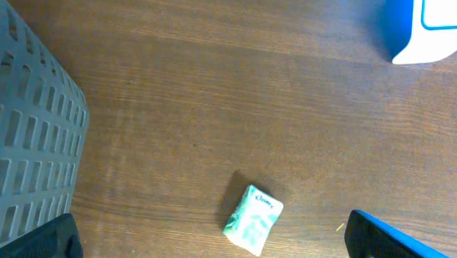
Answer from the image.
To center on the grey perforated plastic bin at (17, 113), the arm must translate left.
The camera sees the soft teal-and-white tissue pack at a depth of 356 millimeters.
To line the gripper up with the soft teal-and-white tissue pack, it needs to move 56 millimeters right.
